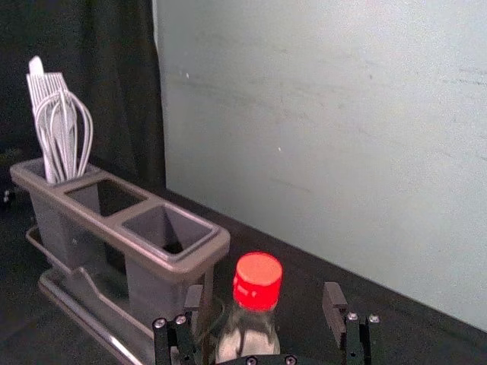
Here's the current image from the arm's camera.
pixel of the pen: not visible
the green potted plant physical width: green potted plant not visible
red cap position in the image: x=259, y=280
